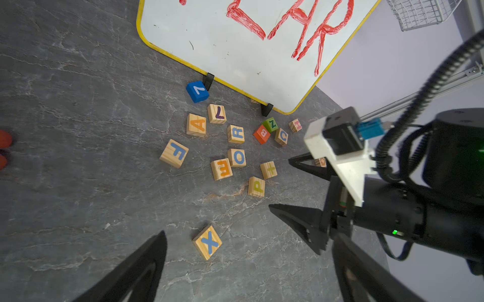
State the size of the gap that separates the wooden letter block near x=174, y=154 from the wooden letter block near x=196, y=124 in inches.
1.1

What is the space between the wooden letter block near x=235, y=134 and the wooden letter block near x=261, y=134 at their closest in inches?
1.6

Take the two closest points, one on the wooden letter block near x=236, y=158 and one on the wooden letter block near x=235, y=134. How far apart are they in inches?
0.7

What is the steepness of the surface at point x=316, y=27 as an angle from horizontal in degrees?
61

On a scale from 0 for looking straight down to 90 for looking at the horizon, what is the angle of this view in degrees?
40

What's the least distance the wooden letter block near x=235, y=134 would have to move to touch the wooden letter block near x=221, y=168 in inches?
1.6

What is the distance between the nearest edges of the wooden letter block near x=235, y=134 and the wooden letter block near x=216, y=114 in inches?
0.5

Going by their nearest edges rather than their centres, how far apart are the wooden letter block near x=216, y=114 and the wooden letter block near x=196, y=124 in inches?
0.6

